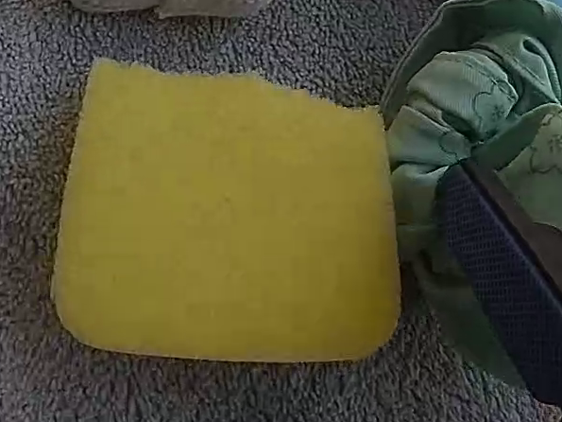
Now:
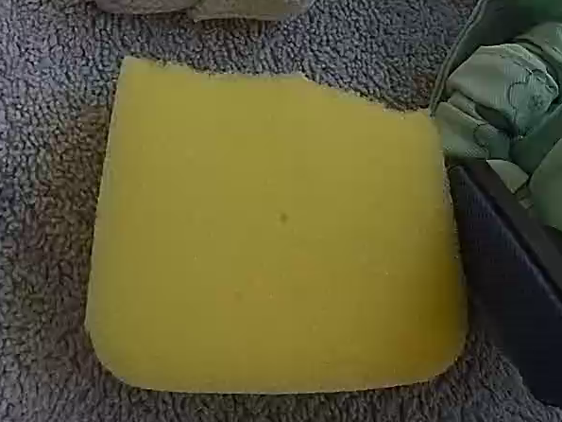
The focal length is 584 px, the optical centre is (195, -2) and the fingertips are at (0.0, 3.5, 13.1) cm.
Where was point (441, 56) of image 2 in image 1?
[399, 50]
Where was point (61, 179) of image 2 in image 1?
[37, 162]
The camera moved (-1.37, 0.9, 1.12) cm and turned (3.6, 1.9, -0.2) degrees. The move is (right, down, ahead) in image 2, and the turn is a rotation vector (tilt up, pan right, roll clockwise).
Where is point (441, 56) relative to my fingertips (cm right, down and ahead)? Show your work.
In image 1: (399, 50)
Lens distortion: too large to triangulate
Depth ≈ 14.4 cm
Right of the camera ≈ 6.5 cm
Down from the camera ≈ 1.5 cm
From the fingertips = (right, down, depth) − fingertips = (6.5, 1.5, 14.4) − (0.0, 3.5, 13.1) = (6.5, -2.0, 1.3) cm
Between the fingers? no
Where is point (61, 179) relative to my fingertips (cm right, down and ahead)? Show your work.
In image 1: (37, 162)
Lens distortion: significant, but it mostly cancels in the depth
Corrected for the turn = (37, 162) rotated by (-3.6, -1.9, 0.2) degrees = (12, 204)
Disparity in x = 12 − 61 = -49 px
Pixels from centre = 12 − 195 = -183 px
Depth = (focal length × move right − pixels from centre × move ahead) / disparity = (584 × (-1.37) − (-183) × 1.12) / (-49) = (-800.08 − (-204.96)) / (-49) = -595.12 / (-49) = 12.1 cm
Right of the camera ≈ -2.9 cm
Down from the camera ≈ 3.9 cm
From the fingertips = (right, down, depth) − fingertips = (-2.9, 3.9, 12.1) − (0.0, 3.5, 13.1) = (-2.9, 0.4, -1.0) cm
Between the fingers? maybe
